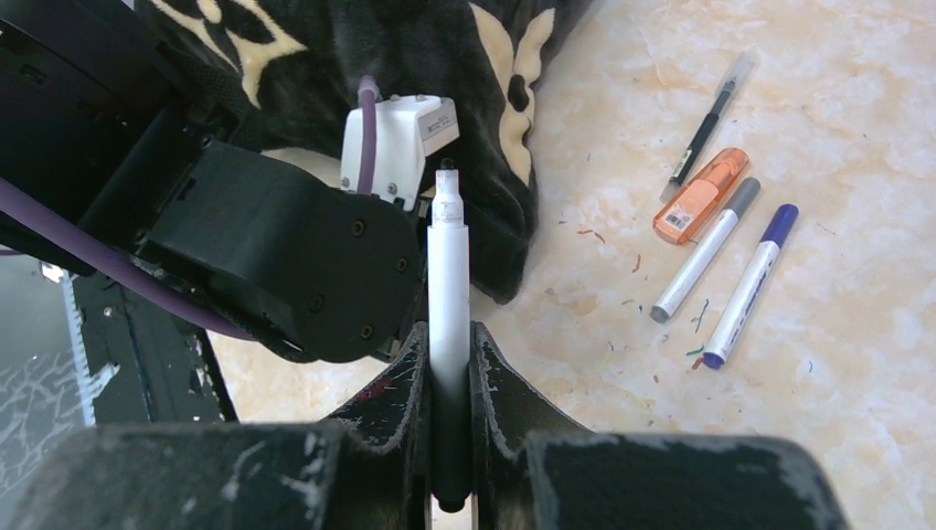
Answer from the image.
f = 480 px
sensor-to-blue-capped marker at <762, 262> distance: 12 inches
the orange marker at <687, 210> maximum length: 3 inches
width of the orange marker at <687, 210> in scene: 1 inch
the white marker at <687, 276> distance from viewpoint: 13 inches
